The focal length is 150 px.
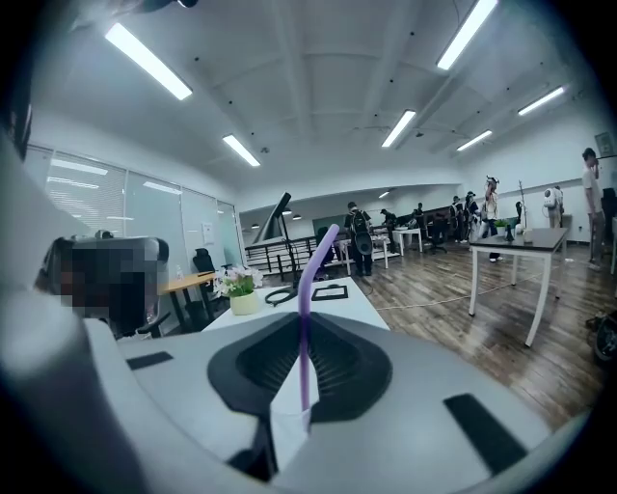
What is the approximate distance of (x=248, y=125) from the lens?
2598mm

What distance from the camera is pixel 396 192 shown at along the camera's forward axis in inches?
193.60

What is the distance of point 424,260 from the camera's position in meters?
2.983

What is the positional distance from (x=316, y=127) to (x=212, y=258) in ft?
13.125

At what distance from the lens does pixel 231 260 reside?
3.687m

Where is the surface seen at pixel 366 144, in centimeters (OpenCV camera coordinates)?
(182.3, -315.5, 388.0)

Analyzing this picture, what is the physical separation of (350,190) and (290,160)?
2053 millimetres

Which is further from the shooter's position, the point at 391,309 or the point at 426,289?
the point at 426,289

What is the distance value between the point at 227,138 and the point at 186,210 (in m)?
1.524

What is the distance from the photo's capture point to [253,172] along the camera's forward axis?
421.1 cm

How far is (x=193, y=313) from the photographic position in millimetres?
1773

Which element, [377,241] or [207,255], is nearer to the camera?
[207,255]

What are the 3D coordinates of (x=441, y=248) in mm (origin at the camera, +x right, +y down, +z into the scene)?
(3921, 125, 3441)

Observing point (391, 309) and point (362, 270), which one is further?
point (362, 270)

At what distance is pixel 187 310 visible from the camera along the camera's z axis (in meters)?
1.760

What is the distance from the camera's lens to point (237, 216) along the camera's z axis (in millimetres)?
4242

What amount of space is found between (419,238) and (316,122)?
427.5 centimetres
